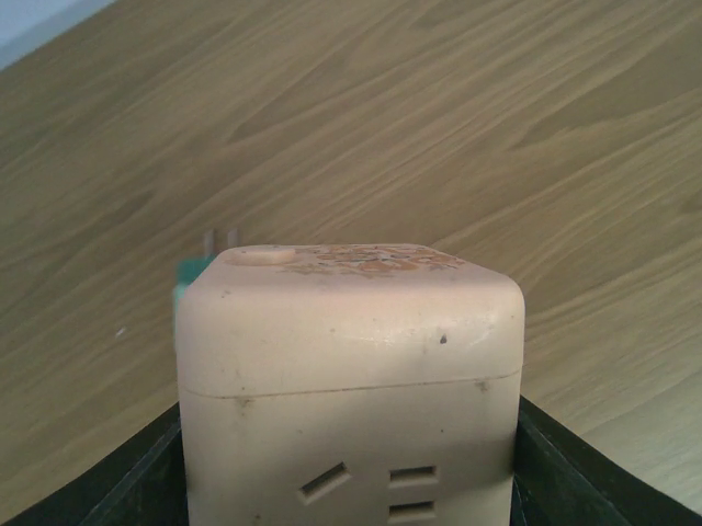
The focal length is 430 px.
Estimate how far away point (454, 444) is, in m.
0.07
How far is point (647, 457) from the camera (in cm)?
19.7
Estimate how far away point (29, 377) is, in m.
0.24
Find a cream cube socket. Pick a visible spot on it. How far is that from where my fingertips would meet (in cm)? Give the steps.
Where the fingertips would meet: pixel (352, 421), depth ≈ 9.5 cm
Cream cube socket: pixel (349, 373), depth ≈ 6.6 cm
Forward = object depth − fingertip depth = 6.6 − 9.5 = -2.9 cm
Right of the fingertips ≈ -0.1 cm
Down from the fingertips ≈ -1.8 cm
Total distance = √(forward² + right² + down²) = √((-2.9)² + (-0.1)² + (-1.8)²) = 3.4 cm
